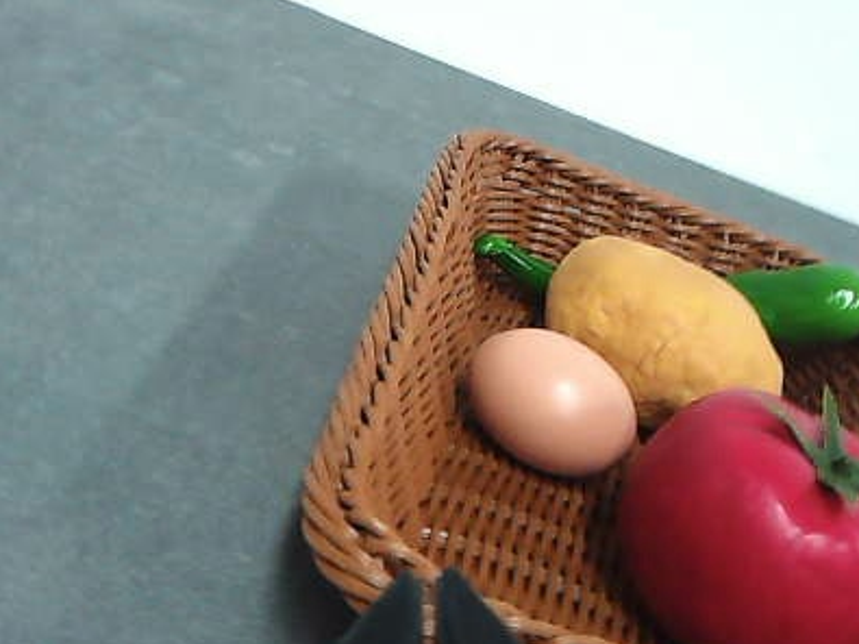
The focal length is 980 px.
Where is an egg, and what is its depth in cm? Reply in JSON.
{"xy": [551, 403], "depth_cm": 31.2}
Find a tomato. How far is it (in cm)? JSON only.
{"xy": [783, 551], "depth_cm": 24.6}
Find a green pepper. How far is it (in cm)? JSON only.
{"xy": [820, 301], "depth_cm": 39.3}
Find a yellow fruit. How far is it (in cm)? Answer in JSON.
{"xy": [670, 327], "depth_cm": 34.2}
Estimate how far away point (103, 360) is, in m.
0.316
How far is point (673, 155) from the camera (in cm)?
71.9
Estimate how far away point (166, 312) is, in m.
0.349
